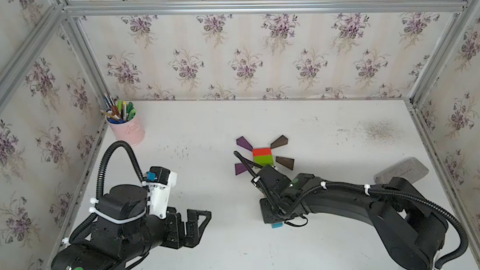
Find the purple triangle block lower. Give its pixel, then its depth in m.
(242, 141), 1.077 m
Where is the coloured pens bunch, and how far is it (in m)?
(117, 111), 1.043 m
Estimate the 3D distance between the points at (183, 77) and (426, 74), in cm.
88.3
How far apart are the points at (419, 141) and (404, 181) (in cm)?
66.5
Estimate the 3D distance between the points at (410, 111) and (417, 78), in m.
0.124
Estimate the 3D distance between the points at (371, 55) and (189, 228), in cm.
88.6
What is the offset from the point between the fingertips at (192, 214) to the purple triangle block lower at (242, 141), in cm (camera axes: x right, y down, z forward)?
9.1, -14.2, 39.2
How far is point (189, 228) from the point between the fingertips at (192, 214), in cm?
9.9
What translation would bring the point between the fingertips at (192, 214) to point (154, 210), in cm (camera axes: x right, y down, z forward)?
-5.1, -3.1, -9.5
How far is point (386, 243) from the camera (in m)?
0.517
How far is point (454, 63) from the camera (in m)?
1.063
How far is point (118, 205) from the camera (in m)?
0.470
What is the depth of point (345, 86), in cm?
123.4
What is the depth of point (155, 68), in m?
1.166
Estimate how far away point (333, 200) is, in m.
0.589
